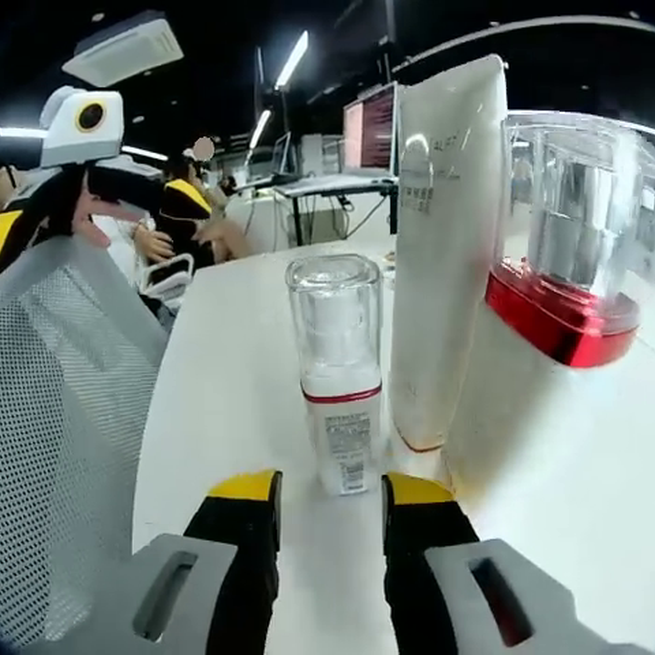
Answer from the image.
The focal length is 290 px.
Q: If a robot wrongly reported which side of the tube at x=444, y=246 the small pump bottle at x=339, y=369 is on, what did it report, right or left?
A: right
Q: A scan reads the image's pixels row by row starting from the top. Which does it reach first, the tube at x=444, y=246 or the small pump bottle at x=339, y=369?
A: the tube
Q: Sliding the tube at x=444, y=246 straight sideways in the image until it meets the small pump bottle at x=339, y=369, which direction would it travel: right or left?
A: left
